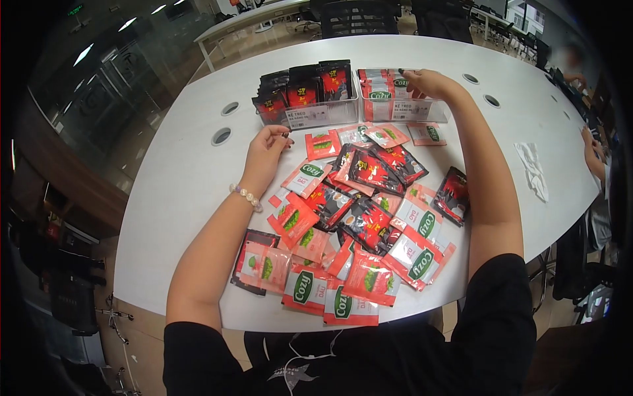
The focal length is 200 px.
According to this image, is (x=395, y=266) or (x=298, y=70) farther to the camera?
(x=298, y=70)

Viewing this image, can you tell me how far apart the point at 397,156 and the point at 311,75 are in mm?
236

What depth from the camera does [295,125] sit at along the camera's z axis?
0.405 metres

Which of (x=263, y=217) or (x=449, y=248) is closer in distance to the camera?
(x=449, y=248)

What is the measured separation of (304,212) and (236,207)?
0.350 ft

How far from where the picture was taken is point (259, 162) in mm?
314

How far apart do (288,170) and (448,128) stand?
357mm

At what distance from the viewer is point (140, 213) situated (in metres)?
0.472

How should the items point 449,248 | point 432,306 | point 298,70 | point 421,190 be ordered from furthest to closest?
1. point 298,70
2. point 421,190
3. point 449,248
4. point 432,306

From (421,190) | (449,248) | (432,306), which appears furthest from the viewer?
(421,190)

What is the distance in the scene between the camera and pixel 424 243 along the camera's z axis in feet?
0.816

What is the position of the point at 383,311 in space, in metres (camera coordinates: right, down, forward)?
(0.094, 0.157, 0.235)

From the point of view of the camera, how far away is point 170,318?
0.197m

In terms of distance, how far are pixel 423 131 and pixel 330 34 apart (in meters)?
0.830

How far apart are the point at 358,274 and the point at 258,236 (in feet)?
0.543

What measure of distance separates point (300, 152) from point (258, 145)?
9.6cm

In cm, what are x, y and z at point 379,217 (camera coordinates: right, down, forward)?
(9.5, 2.9, 28.9)

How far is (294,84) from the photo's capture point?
358 mm

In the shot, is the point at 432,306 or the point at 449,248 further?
the point at 449,248

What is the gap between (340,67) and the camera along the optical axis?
372mm

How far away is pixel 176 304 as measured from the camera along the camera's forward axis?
0.207 metres

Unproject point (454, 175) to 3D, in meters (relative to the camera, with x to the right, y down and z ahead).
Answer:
(0.250, -0.040, 0.298)

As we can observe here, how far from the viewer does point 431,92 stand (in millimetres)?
252
